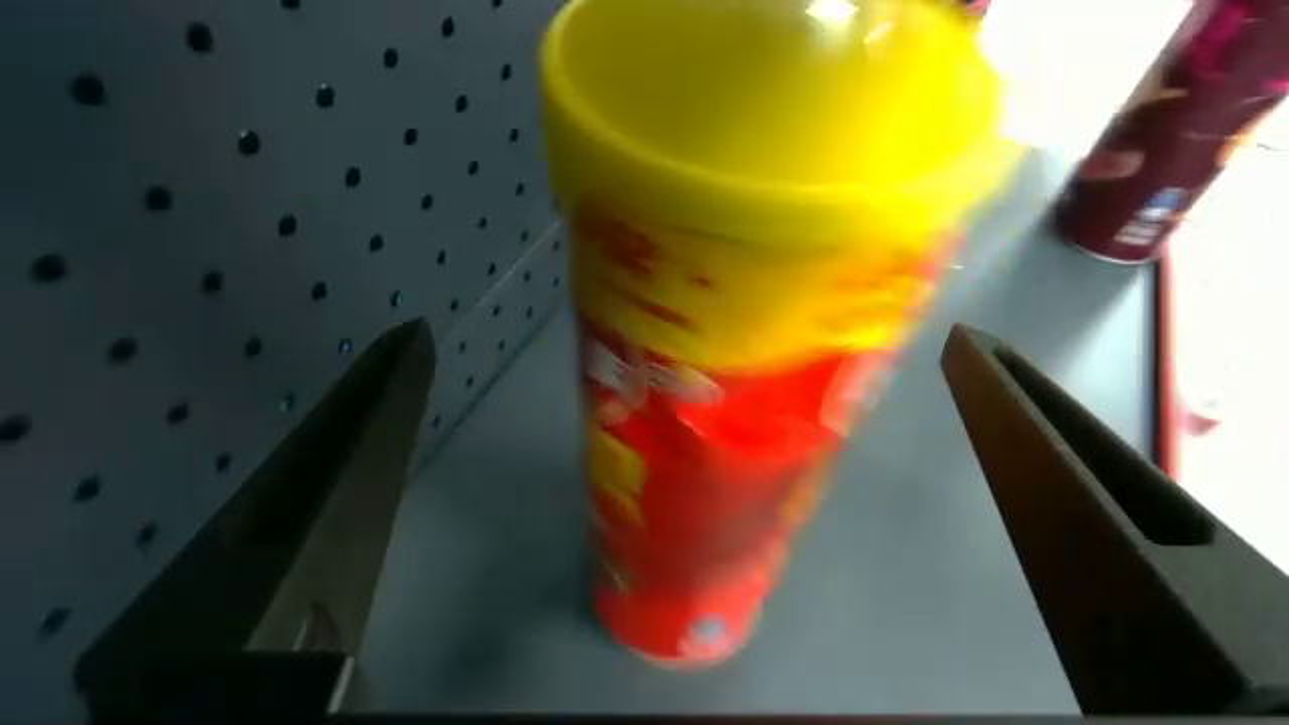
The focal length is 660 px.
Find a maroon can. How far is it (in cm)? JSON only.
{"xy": [1167, 139], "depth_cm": 33.3}
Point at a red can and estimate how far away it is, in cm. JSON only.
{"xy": [748, 403], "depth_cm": 11.8}
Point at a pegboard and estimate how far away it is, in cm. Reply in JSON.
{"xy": [180, 202], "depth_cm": 15.3}
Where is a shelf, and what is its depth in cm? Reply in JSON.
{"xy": [887, 564], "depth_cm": 26.0}
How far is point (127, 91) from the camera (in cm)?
13.5
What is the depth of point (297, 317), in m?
0.196
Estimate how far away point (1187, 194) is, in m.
0.346
